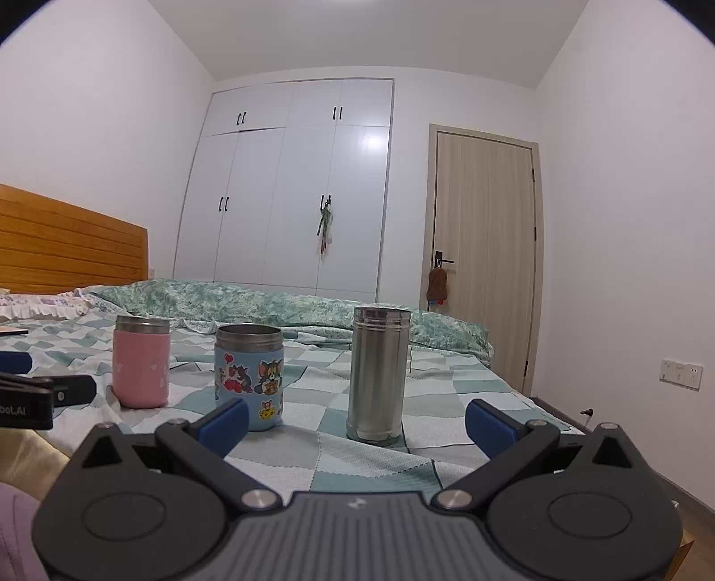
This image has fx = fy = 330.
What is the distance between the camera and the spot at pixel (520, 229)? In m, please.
2.278
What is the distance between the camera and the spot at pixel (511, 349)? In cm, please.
229.8
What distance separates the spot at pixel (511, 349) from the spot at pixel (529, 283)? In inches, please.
20.7
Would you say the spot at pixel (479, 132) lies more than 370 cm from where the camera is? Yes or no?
no
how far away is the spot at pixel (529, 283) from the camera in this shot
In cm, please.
227.8
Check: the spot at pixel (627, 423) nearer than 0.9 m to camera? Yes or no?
no
